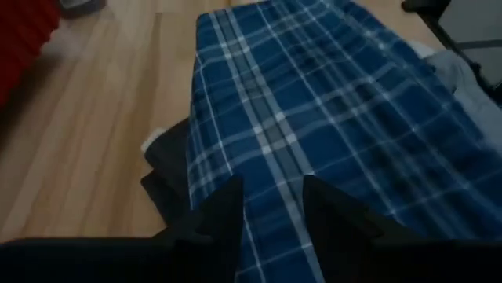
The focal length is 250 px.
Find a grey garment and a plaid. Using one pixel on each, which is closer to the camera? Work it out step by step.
Grey garment: at (453, 71), depth ≈ 21.3 cm
Plaid: at (321, 102), depth ≈ 18.1 cm
Depths: 18.1 < 21.3
Closer to the camera: plaid
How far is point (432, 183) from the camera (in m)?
0.132
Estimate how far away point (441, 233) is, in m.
0.121
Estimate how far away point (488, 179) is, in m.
0.122
